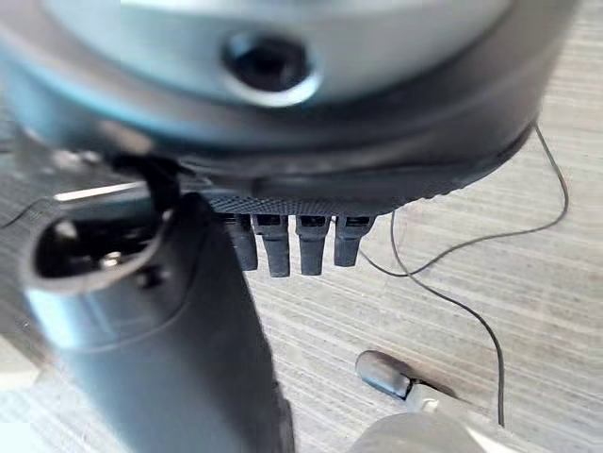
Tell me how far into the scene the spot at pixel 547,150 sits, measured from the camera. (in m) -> about 0.646 meters
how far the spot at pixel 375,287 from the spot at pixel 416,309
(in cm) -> about 9.8 centimeters
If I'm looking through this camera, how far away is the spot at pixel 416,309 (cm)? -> about 62.5 centimeters
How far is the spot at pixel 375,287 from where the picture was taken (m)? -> about 0.660 meters
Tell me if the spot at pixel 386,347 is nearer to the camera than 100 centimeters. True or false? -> true
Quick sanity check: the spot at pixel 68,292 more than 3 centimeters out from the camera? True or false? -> true
